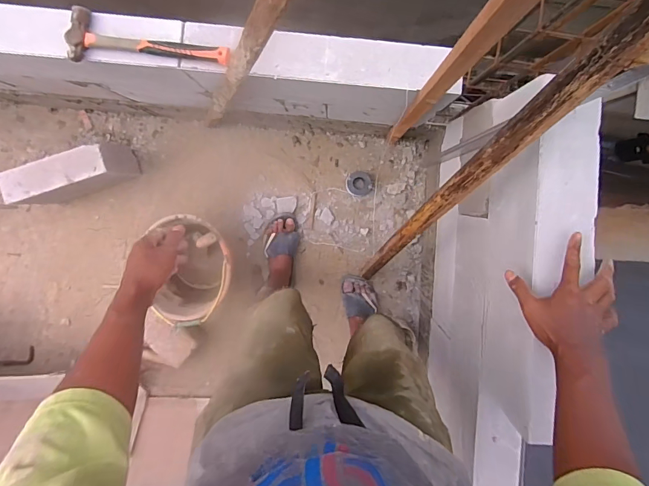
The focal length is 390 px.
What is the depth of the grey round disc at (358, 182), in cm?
136.4
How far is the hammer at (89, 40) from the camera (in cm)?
80.1
